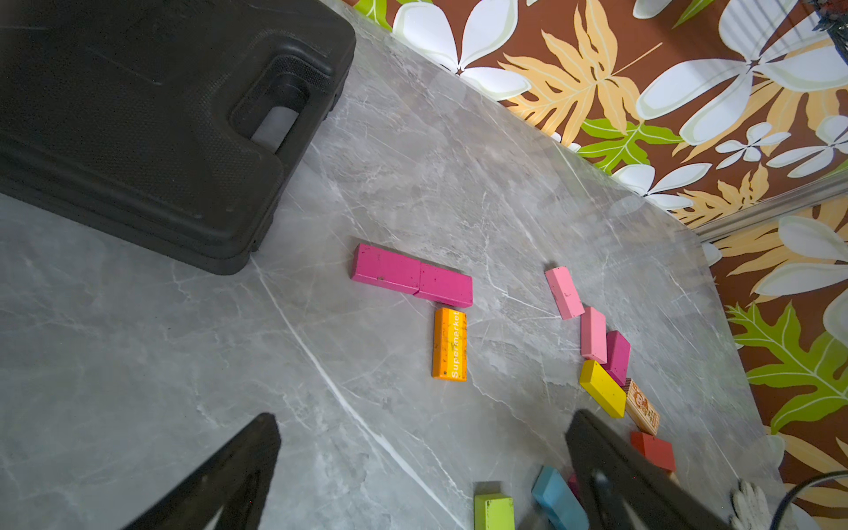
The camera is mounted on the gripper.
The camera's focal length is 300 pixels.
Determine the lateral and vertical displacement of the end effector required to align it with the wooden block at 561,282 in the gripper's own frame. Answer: Go 17.4 centimetres right and 10.1 centimetres down.
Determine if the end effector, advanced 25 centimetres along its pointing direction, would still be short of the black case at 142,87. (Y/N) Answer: N
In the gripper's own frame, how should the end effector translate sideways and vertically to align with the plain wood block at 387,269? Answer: It's 3.0 centimetres left and 3.5 centimetres down.
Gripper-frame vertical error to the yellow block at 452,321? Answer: Go 8.2 centimetres down.
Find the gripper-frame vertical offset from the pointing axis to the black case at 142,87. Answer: It's 9.5 centimetres up in the gripper's frame.
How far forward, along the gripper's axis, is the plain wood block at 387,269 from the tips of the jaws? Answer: 16.7 centimetres along the approach axis.
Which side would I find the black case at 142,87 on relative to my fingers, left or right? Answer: Should be left.
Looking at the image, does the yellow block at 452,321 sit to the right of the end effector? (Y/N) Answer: Y
